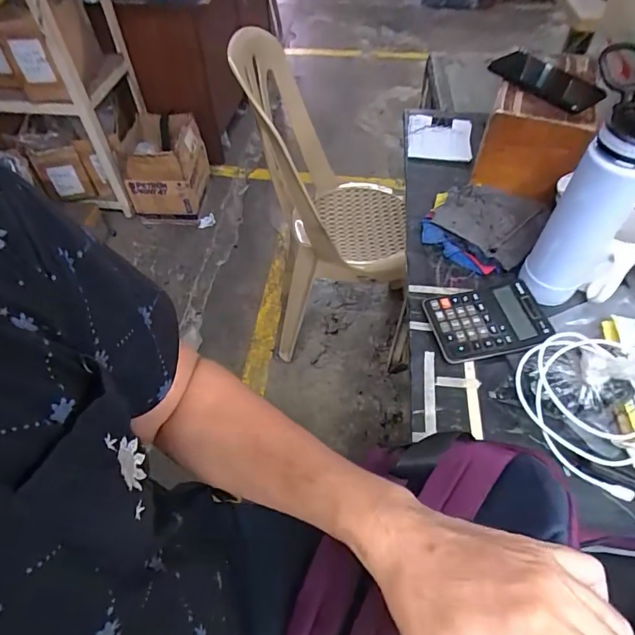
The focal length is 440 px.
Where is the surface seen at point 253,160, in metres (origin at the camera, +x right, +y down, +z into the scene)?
(-0.328, -0.808, 2.296)

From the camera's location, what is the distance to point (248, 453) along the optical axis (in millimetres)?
336

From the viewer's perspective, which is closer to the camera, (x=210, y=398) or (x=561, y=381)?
(x=210, y=398)

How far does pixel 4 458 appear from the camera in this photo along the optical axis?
0.190 metres

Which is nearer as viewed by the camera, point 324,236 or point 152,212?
point 324,236

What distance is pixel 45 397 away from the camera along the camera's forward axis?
0.704 feet

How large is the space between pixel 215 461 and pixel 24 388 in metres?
0.173

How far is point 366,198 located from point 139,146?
113.9 centimetres

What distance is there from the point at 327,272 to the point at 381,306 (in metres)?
0.509

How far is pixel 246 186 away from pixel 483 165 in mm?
1552

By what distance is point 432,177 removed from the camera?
77.9 cm

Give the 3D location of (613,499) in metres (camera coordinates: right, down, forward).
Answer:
(0.311, 0.191, 0.465)

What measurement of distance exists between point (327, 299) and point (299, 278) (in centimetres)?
43.5

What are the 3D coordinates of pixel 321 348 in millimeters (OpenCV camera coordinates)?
(14, 104, 1502)

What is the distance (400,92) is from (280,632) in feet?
8.359

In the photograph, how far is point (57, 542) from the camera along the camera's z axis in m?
0.202

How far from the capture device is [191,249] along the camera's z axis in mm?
1912

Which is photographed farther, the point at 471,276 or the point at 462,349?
the point at 471,276

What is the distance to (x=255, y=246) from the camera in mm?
1874

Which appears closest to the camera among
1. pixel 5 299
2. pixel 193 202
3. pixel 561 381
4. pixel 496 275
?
pixel 5 299

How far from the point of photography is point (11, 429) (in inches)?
7.70

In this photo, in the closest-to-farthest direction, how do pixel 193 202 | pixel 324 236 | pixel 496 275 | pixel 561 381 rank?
pixel 561 381 < pixel 496 275 < pixel 324 236 < pixel 193 202

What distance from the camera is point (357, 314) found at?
1.622m
